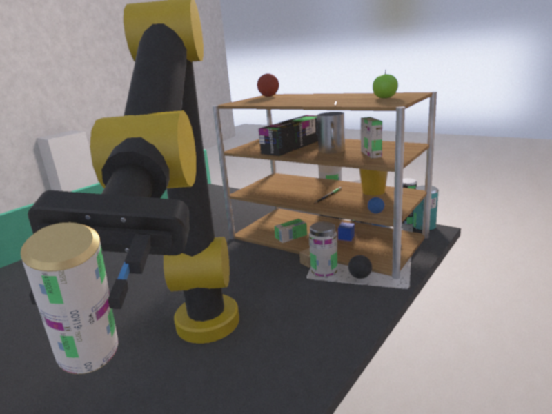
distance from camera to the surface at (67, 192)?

0.421 m.

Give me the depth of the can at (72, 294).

0.305 m.

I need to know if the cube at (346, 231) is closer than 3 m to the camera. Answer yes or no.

Yes.

